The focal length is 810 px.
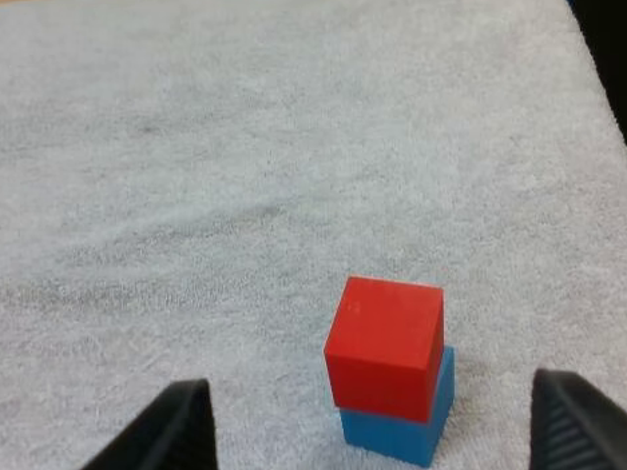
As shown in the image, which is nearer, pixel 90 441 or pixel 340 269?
pixel 90 441

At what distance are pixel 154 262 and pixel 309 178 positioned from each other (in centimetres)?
10.6

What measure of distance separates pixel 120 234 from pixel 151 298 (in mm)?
58

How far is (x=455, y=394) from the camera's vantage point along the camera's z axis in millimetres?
378

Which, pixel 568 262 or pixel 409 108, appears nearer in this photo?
pixel 568 262

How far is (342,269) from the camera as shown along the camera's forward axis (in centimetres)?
44.1

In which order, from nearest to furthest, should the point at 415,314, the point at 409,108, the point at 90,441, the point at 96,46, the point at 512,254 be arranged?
the point at 415,314 < the point at 90,441 < the point at 512,254 < the point at 409,108 < the point at 96,46

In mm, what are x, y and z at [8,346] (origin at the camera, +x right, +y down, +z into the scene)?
(-160, 59, 432)

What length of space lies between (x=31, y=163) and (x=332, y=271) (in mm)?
226

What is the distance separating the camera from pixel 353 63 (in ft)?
1.879

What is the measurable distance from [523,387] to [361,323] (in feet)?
0.351

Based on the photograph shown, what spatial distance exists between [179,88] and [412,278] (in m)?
0.243

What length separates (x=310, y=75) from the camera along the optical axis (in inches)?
22.44

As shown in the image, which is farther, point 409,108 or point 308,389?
point 409,108

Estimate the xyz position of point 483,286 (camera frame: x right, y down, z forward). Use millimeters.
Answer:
(88, 27, 421)

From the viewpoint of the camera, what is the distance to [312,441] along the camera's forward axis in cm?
37.1

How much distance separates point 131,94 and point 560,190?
0.990 feet

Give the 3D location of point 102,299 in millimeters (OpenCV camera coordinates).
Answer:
(-115, 36, 448)

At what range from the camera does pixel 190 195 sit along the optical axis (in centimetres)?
49.8

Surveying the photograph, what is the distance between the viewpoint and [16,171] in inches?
21.04

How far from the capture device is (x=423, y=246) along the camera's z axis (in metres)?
0.446

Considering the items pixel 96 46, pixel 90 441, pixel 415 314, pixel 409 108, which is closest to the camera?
pixel 415 314

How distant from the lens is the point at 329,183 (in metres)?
0.491
